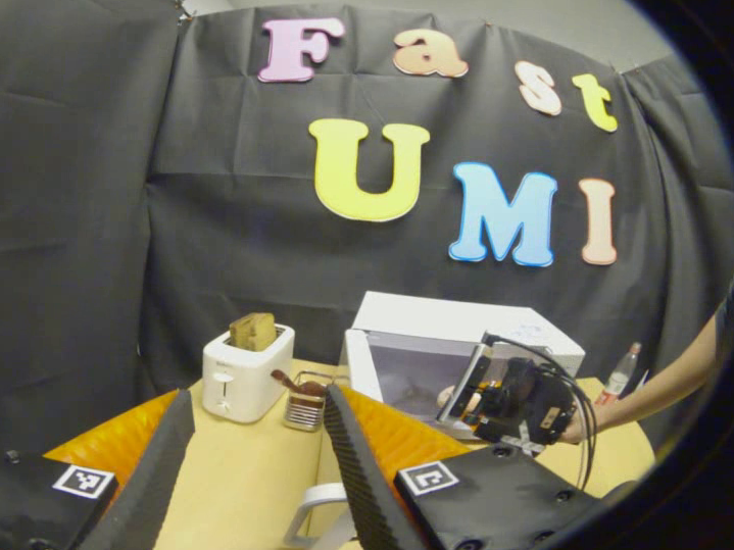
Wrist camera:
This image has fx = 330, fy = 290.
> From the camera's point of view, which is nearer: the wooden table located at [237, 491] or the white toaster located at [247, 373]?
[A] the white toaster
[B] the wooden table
[B] the wooden table
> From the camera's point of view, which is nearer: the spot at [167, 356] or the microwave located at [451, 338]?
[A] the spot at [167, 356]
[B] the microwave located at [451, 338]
[B] the microwave located at [451, 338]
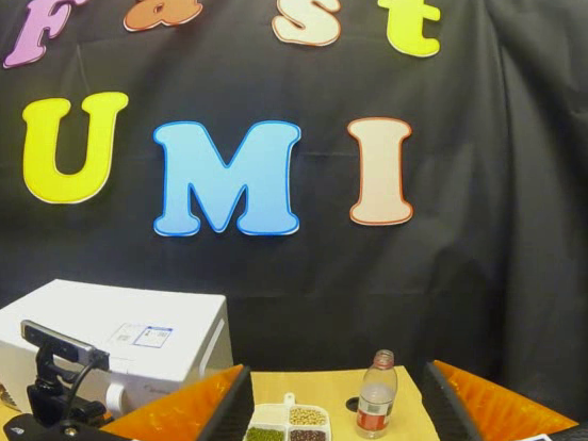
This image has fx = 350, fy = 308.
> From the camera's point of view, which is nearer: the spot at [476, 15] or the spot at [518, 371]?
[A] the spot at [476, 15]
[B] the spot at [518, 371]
[B] the spot at [518, 371]
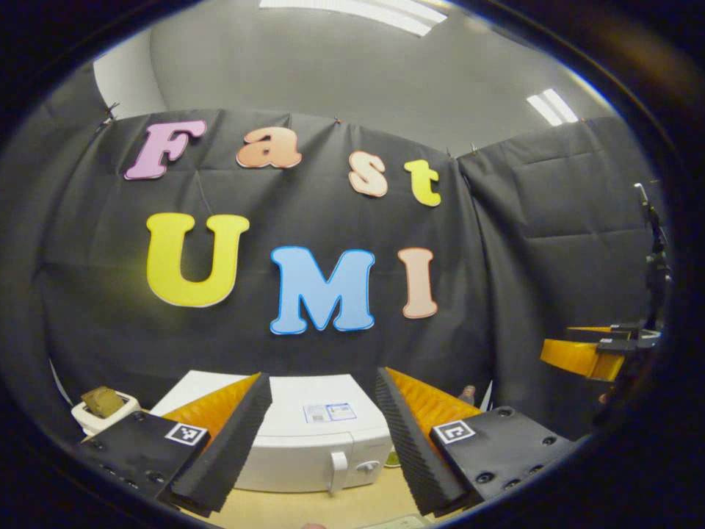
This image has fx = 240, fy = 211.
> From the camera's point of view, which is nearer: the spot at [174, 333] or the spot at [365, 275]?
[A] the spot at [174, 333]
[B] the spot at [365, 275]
[A] the spot at [174, 333]
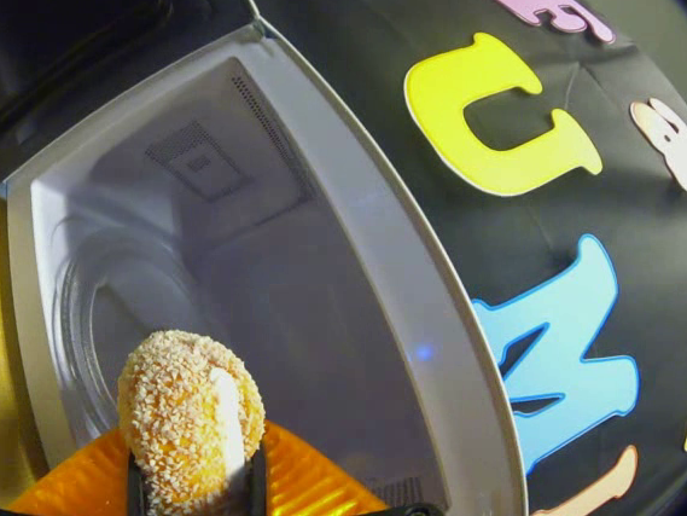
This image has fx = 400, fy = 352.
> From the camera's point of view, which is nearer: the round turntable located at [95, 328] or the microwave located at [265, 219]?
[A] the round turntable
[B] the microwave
[A] the round turntable
